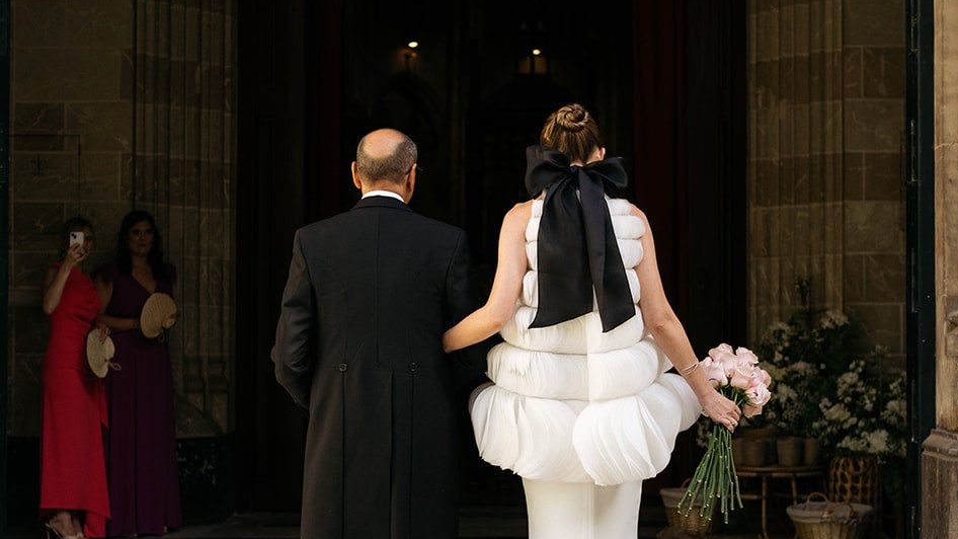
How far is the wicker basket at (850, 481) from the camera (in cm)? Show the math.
Endpoints: (853, 454), (853, 504)
Physical size ≈ 26.5 cm
Size in pixels = 504 - 454 = 50 px
Focal length ≈ 1740 px
Depth = focal length × physical size / size in pixels = 1740 × 26.5 / 50 = 922.2 cm
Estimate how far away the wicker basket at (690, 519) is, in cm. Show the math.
Endpoints: (666, 520), (711, 520)
Physical size ≈ 24.6 cm
Size in pixels = 711 - 666 = 45 px
Depth = focal length × physical size / size in pixels = 1740 × 24.6 / 45 = 951.2 cm
